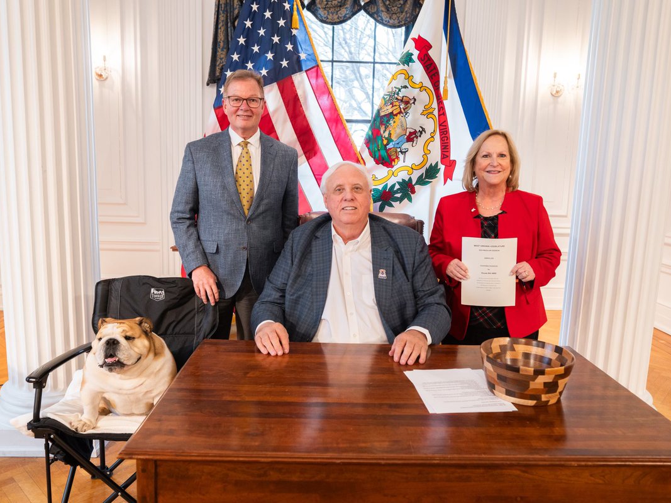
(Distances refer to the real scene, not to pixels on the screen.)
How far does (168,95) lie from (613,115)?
13.7ft

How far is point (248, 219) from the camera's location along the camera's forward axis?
7.70ft

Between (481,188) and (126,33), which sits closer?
(481,188)

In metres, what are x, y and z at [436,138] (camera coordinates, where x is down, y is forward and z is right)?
(-0.93, 4.06, 0.83)

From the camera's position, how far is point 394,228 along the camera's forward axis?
83.3 inches

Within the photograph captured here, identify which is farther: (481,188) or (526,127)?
(526,127)

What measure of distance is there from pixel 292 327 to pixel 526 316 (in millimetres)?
1001

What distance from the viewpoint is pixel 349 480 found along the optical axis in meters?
1.10

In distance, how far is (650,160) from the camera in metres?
2.42

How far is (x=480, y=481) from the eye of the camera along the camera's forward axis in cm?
110

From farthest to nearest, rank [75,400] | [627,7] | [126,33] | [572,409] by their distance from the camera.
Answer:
[126,33] → [627,7] → [75,400] → [572,409]

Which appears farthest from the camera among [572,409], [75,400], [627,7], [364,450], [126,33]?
[126,33]

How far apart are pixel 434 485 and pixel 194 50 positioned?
16.3ft

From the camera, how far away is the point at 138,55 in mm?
5043

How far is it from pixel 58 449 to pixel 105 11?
4.68 meters

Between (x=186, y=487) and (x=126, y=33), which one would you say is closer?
(x=186, y=487)

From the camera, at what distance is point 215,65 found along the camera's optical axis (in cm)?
497

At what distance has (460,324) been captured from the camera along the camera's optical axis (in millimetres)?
2180

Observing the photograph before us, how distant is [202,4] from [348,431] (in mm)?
4998

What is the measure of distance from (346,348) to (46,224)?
160 centimetres

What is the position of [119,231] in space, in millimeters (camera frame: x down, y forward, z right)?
(-212, 5337, -2315)

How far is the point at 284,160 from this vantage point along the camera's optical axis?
8.07 ft

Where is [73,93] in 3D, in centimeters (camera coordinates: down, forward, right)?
(-75, 236, -124)
